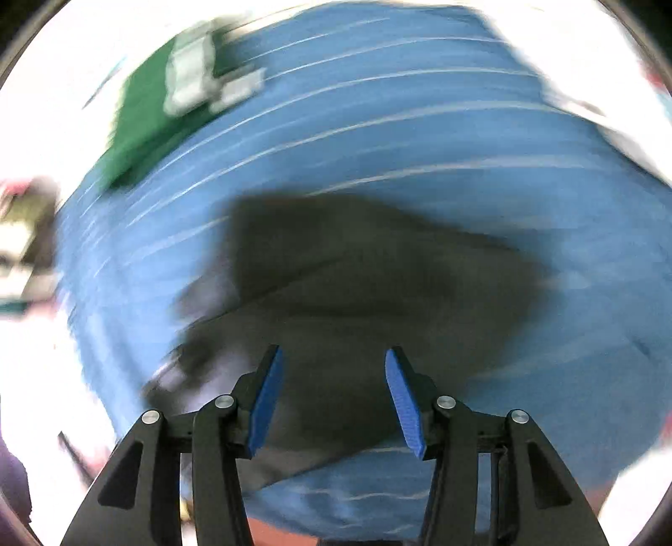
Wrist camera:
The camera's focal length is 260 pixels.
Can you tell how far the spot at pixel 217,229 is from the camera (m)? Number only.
0.280
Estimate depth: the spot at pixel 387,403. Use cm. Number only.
21.8
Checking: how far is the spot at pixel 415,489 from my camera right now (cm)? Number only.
21.5
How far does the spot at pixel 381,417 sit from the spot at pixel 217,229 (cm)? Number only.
26.9
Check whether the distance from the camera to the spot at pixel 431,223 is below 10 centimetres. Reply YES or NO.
NO.
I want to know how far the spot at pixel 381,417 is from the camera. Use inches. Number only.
8.7
